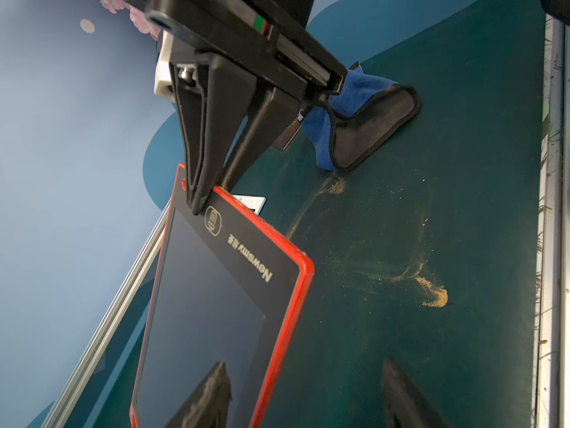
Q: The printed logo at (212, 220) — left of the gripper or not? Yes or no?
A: yes
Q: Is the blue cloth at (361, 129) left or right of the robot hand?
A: right
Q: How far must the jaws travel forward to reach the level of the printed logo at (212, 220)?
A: approx. 5.7 centimeters
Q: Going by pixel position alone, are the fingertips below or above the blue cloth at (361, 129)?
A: below
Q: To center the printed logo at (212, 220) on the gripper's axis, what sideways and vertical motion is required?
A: left: 4.8 centimeters and up: 2.6 centimeters
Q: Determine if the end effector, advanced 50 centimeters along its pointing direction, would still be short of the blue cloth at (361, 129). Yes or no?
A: no
